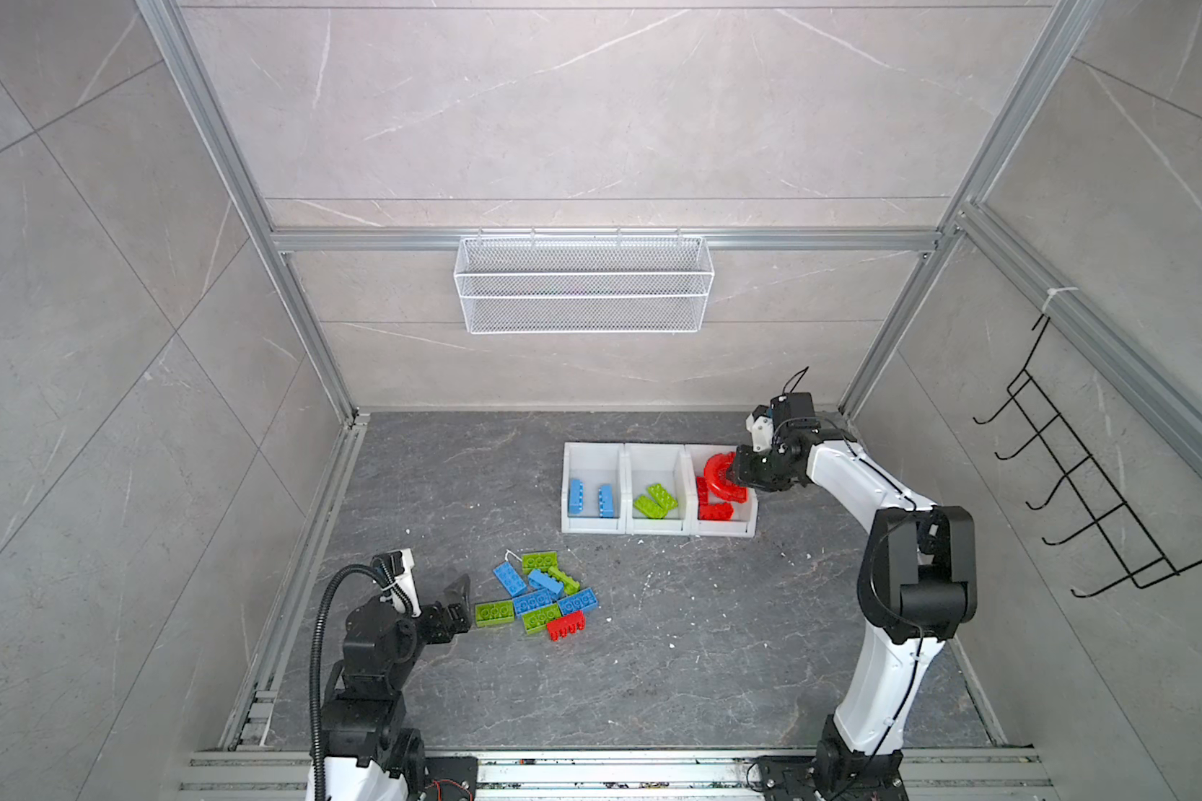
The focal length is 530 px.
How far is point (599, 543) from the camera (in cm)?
100.6
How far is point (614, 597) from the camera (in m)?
0.940
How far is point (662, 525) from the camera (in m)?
0.991
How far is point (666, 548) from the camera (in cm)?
100.4
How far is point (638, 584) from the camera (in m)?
0.957
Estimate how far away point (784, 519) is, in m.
1.048
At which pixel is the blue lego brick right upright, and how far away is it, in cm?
(576, 487), 105.1 cm
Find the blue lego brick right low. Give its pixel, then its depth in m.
(607, 501), 1.031 m
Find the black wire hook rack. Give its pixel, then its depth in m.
(1076, 467), 0.688 m
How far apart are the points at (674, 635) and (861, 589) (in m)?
0.380
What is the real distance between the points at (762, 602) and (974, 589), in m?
0.426
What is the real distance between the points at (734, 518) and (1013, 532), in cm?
43.2
